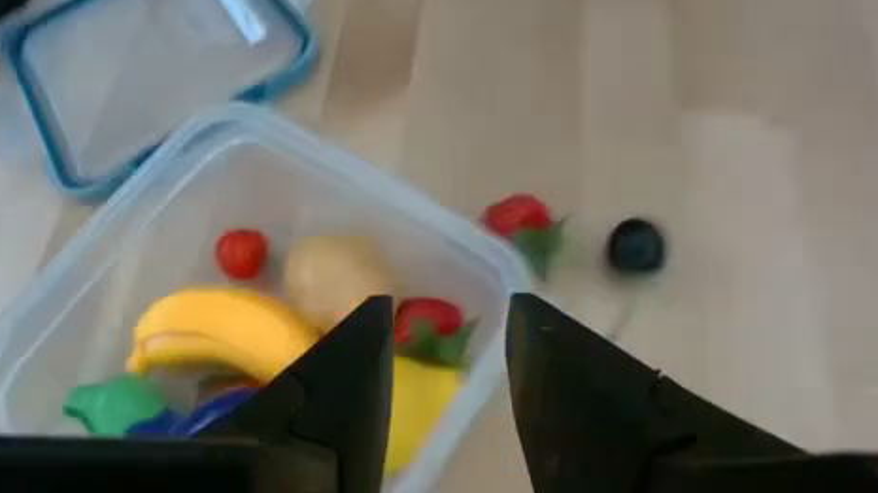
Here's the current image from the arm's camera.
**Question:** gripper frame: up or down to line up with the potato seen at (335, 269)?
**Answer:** down

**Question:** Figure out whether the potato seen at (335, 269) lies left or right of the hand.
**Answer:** left

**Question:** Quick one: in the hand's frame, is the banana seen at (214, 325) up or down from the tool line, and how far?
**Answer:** 7.6 cm down

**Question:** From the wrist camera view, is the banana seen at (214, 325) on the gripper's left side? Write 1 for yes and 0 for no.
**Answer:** 1

